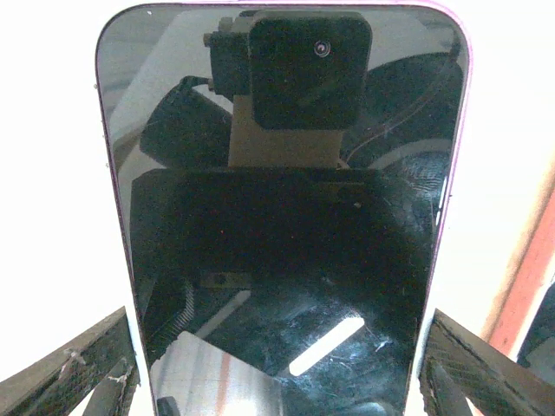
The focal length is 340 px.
### From this vantage point, how far off is point 362,355?
[A] 8.7 cm
[B] 12.9 cm
A

### Need depth of point 286,172 from the camera.
[A] 14.9 cm
[B] 60.9 cm
[C] 7.4 cm
[D] 30.1 cm
C

### Now determine: point 276,97 or point 468,250, which is farther from the camera?
[A] point 468,250
[B] point 276,97
A

### How much distance lies between point 495,243 and point 276,97, point to point?
[A] 8.1 cm
[B] 4.9 cm
[C] 13.3 cm
A

### Please tell me the depth of point 495,243 as seen from the camera.
[A] 6.8 cm
[B] 10.2 cm
[C] 4.5 cm
B

### Tell me how far into the scene point 251,366 sits, measured from the camera.
[A] 8.8 cm
[B] 14.3 cm
A

### Checking: how far is point 493,336 from my camera right now?
[A] 10.8 cm
[B] 23.4 cm
[C] 5.0 cm
A

